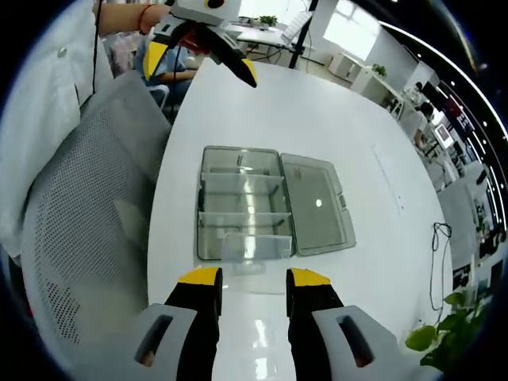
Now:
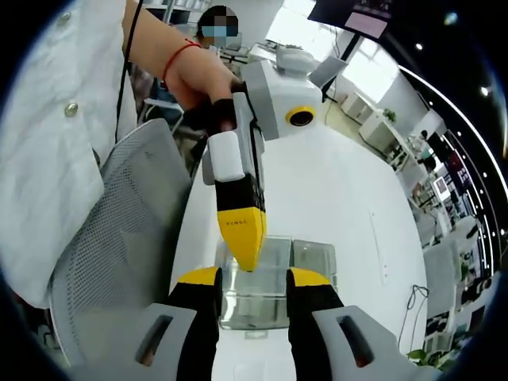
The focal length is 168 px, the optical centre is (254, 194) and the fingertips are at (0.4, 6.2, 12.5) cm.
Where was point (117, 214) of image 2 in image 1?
[95, 154]
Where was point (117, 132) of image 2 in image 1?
[94, 82]
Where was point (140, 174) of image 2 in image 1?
[116, 116]
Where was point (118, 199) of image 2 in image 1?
[96, 138]
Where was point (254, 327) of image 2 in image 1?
[246, 258]
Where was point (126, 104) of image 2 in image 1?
[101, 59]
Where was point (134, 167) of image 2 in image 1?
[111, 111]
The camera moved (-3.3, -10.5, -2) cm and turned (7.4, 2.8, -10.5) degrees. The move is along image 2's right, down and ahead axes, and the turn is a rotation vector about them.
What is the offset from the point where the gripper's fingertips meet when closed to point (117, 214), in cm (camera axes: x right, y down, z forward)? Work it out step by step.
Same point in image 1: (95, 154)
Lens distortion: too large to triangulate
Estimated depth ≈ 16.6 cm
Right of the camera ≈ -18.0 cm
Down from the camera ≈ 2.7 cm
Offset = (right, down, depth) − fingertips = (-18.0, 2.7, 16.6) − (0.4, 6.2, 12.5) = (-18.4, -3.5, 4.1) cm
Is that point where the fingertips would close? no
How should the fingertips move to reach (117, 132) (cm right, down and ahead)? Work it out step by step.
Same point in image 1: (94, 82)
Lens distortion: too large to triangulate
Estimated depth ≈ 15.4 cm
Right of the camera ≈ -18.1 cm
Down from the camera ≈ -8.2 cm
Offset = (right, down, depth) − fingertips = (-18.1, -8.2, 15.4) − (0.4, 6.2, 12.5) = (-18.5, -14.4, 2.9) cm
Is that point where the fingertips would close? no
